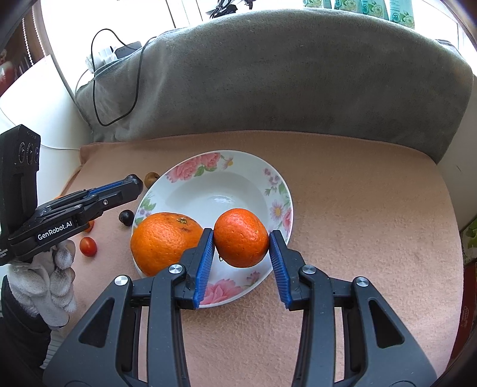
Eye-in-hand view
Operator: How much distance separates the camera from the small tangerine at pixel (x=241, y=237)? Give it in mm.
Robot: around 104 millimeters
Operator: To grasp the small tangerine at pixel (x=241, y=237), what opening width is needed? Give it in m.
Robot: around 0.034 meters
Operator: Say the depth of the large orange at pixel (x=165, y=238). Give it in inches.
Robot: around 5.0 inches
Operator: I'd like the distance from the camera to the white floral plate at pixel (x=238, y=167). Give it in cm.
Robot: around 21.5 centimeters
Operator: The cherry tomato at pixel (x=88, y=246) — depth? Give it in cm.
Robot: around 19.6 centimeters
